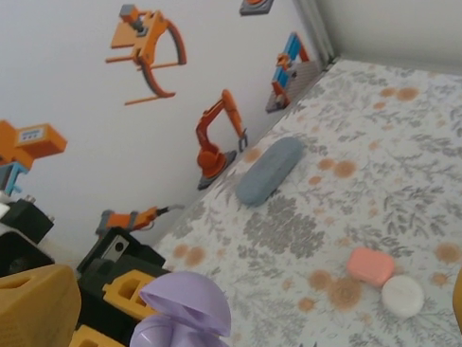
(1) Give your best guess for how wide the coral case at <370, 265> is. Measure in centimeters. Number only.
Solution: 5.8
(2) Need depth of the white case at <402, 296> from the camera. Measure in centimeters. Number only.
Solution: 44.6
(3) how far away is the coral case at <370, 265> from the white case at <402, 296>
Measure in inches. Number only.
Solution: 2.2
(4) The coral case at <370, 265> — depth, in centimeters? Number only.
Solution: 48.9
